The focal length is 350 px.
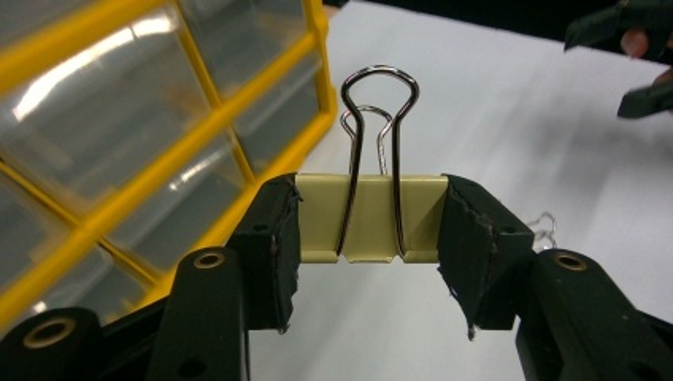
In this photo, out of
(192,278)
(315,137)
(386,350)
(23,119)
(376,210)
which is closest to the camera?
(192,278)

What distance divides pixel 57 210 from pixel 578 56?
1.898ft

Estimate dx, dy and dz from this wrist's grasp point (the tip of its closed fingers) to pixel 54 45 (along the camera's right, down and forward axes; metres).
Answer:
(-0.143, -0.077, 0.049)

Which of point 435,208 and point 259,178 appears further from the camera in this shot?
point 259,178

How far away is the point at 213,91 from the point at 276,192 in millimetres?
196

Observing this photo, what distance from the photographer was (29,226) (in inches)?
7.36

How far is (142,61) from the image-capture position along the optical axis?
199 mm

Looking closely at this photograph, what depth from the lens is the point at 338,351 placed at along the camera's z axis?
26.8 centimetres

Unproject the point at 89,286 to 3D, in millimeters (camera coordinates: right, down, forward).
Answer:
(-157, 61, 218)

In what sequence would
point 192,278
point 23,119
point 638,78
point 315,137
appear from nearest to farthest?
1. point 192,278
2. point 23,119
3. point 315,137
4. point 638,78

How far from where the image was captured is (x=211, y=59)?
0.783 ft

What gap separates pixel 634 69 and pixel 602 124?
0.395ft

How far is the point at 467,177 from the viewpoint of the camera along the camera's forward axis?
0.36m

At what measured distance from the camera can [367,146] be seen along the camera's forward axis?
1.278ft

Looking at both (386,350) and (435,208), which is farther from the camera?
(386,350)

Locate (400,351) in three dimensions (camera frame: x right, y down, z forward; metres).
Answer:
(0.049, 0.124, 0.265)

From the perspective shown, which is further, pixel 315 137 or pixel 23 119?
pixel 315 137

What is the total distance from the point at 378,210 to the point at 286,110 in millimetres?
267

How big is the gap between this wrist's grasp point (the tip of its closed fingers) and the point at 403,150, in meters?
0.28

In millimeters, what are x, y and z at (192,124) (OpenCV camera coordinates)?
(-105, -48, 250)

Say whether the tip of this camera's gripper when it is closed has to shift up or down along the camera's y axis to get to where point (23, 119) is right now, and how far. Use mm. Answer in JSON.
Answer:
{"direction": "up", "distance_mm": 42}

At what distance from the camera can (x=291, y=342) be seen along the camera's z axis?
0.901 feet

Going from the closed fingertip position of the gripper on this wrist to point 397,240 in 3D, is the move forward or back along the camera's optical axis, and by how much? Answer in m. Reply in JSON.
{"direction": "back", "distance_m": 0.020}

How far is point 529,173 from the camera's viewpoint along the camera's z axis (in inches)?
13.87

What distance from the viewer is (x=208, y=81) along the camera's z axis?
24.3 centimetres

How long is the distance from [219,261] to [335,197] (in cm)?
3.5
